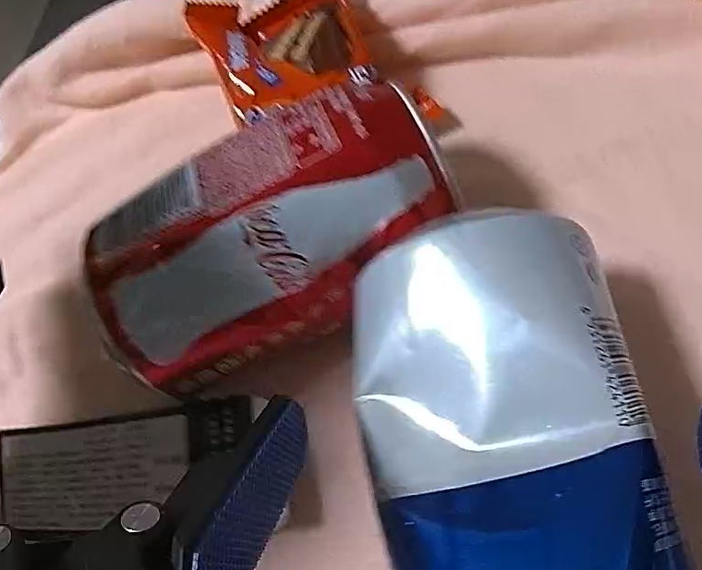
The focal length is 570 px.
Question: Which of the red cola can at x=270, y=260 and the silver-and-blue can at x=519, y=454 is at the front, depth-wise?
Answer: silver-and-blue can

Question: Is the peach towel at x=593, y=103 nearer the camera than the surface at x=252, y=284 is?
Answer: no

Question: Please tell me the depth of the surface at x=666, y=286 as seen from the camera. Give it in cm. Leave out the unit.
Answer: 16.0

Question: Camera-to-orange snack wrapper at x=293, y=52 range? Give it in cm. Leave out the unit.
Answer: 20.3

